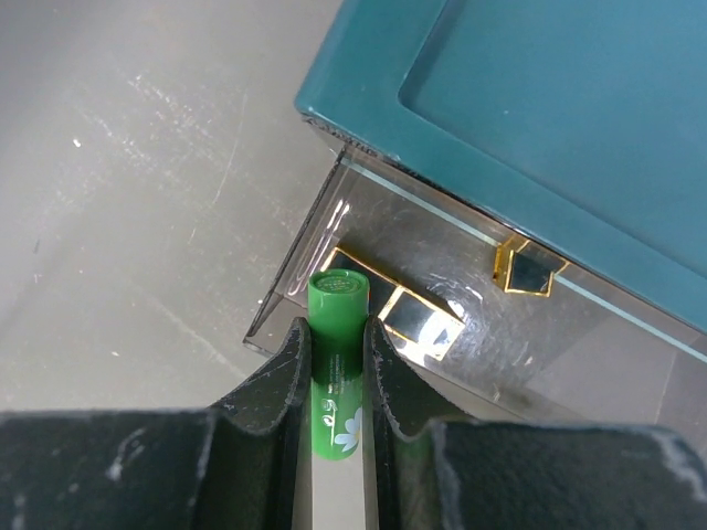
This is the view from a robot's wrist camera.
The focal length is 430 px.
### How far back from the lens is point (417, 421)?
approx. 2.7 inches

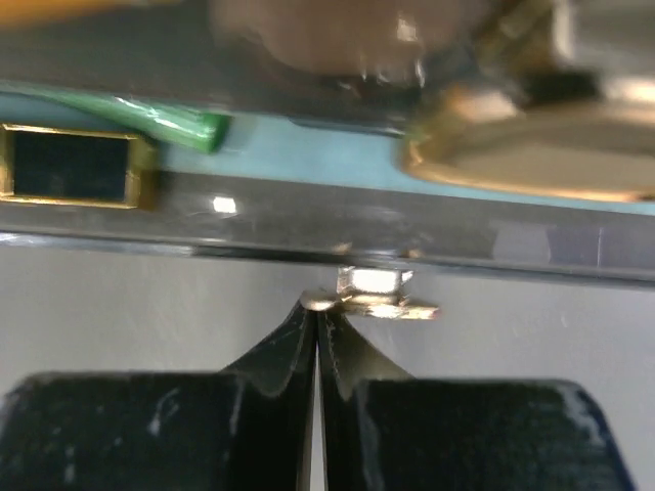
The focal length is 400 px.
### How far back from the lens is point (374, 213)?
approx. 6.3 inches

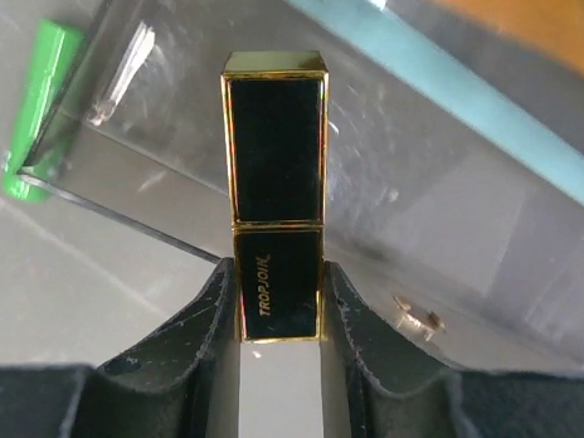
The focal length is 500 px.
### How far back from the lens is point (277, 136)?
approx. 4.2 inches

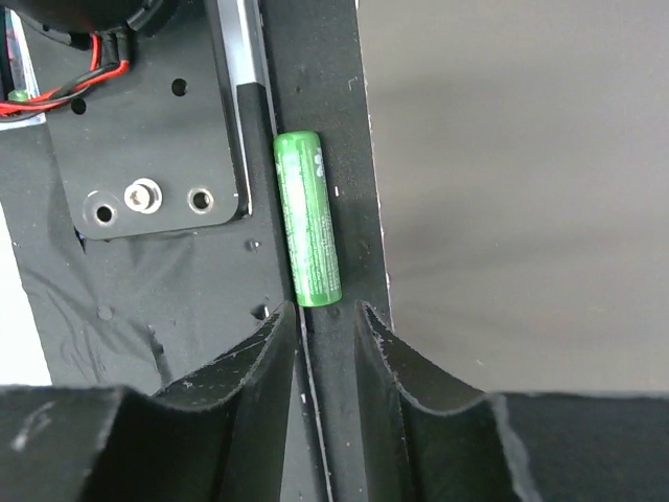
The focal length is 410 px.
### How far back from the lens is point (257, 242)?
approx. 6.3 inches

